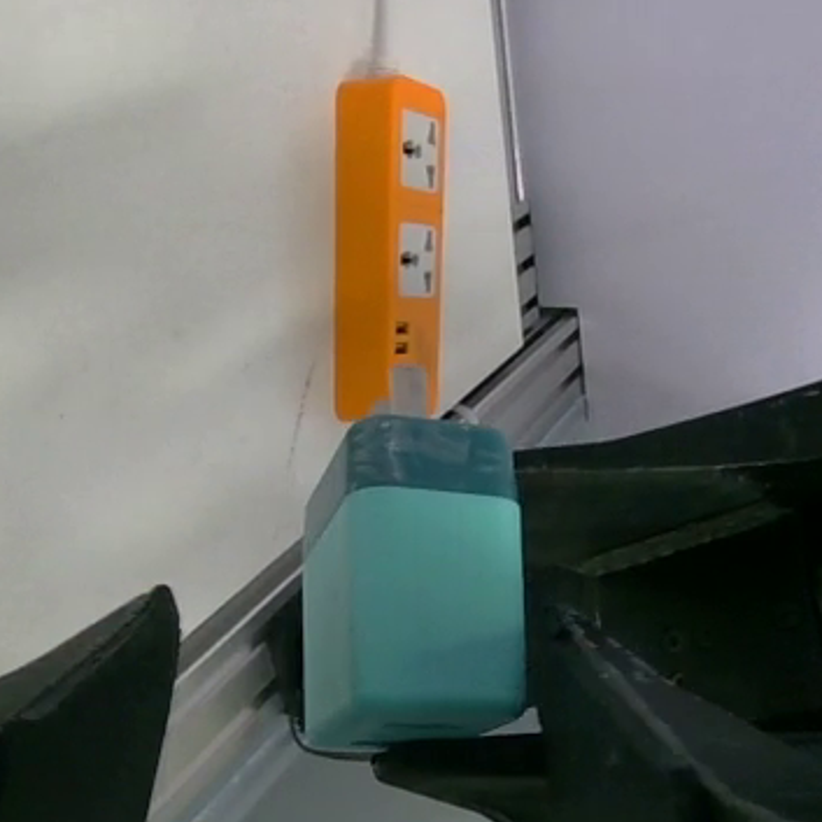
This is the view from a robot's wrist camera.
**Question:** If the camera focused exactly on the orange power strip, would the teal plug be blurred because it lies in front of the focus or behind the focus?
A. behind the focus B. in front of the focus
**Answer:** B

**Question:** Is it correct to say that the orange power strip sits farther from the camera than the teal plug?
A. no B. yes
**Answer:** B

